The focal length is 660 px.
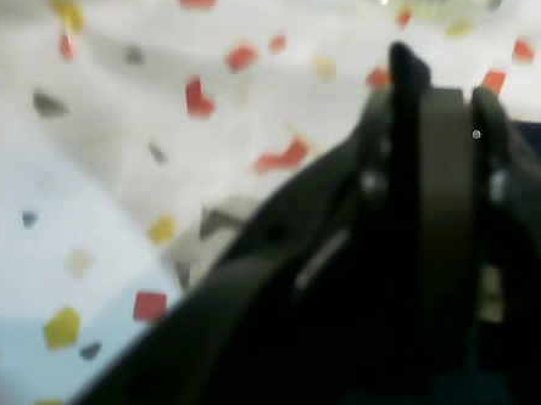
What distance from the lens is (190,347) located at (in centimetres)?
7.2

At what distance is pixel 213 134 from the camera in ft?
0.730

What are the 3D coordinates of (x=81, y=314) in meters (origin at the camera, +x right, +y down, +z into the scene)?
(-0.055, 0.034, 0.222)

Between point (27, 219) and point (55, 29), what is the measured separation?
0.060 meters

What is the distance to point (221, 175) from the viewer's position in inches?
8.72

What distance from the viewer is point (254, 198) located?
22.0cm

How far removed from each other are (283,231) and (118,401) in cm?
3.3

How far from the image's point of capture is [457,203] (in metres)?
0.096

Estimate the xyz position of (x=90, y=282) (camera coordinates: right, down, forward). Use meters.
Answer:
(-0.052, 0.024, 0.222)

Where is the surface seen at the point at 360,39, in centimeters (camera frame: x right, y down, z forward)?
(3.0, -5.5, 22.0)

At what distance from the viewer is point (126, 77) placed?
225 millimetres

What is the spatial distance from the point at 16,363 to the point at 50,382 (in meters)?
0.011

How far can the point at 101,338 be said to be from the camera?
0.221 metres

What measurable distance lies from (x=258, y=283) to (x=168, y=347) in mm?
13

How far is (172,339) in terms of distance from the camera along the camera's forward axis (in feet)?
0.244

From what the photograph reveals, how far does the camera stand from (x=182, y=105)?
0.224m
